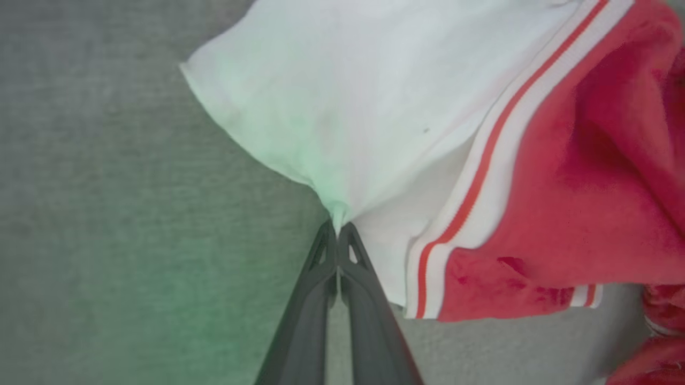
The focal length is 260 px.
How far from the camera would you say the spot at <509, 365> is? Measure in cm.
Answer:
14.0 cm, roughly.
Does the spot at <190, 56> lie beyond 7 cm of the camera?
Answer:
Yes.
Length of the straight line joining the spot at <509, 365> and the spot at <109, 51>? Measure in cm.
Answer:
Somewhere around 22.8 cm.
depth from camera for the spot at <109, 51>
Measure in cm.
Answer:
Estimated at 8.2 cm.
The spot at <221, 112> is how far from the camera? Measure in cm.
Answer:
Close to 8.6 cm.
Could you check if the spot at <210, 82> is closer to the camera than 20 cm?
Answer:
Yes.
